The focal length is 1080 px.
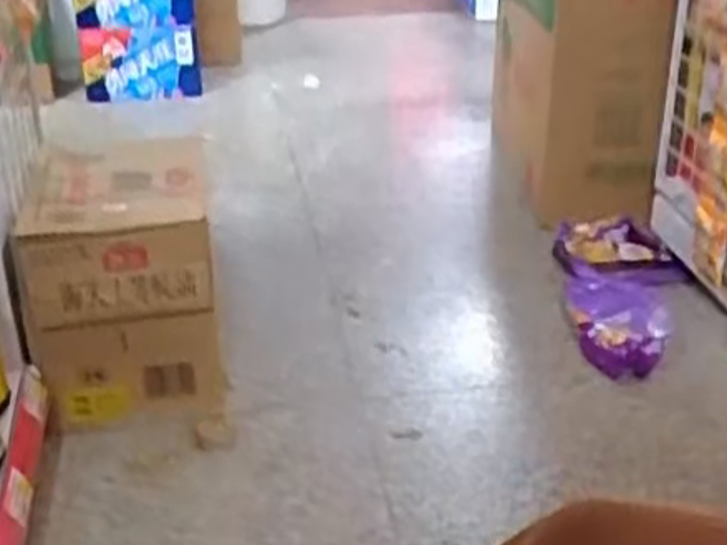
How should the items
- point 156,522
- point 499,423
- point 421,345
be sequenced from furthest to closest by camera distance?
point 421,345, point 499,423, point 156,522

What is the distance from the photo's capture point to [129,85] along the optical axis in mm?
2199

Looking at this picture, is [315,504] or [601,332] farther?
[601,332]

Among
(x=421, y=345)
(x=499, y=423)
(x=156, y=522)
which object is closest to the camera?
(x=156, y=522)

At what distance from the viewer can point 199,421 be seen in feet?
4.185

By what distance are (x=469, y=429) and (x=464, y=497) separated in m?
0.118

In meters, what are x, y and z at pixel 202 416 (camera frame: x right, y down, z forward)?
(-0.191, 0.172, 1.286)

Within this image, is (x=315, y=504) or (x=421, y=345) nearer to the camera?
(x=315, y=504)

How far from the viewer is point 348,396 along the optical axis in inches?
55.14

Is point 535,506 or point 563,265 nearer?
point 535,506

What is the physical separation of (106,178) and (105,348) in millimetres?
209

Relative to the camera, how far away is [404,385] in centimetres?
142.1

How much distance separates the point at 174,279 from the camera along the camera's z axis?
4.010 ft

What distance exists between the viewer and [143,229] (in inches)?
47.82

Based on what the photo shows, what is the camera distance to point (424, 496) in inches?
47.93

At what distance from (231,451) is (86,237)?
0.297 metres

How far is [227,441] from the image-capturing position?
1.281 metres

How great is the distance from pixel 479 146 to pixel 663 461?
3.300 ft

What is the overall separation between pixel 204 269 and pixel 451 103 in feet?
3.501

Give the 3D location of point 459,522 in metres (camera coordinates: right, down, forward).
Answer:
(0.105, 0.274, 1.182)

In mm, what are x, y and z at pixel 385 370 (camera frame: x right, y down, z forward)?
(28, 130, 1434)

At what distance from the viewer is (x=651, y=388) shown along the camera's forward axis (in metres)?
1.374

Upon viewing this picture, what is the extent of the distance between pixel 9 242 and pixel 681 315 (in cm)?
86.7
